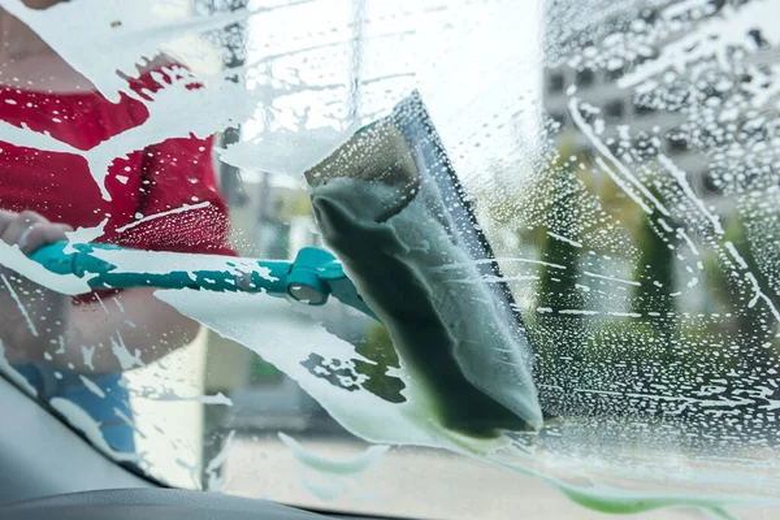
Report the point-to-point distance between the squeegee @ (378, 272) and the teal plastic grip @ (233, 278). It's about 11.2 cm.
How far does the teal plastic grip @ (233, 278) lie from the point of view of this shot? Maybe 78.0 cm.
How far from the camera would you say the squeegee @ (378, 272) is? Roughly 73.5 cm.
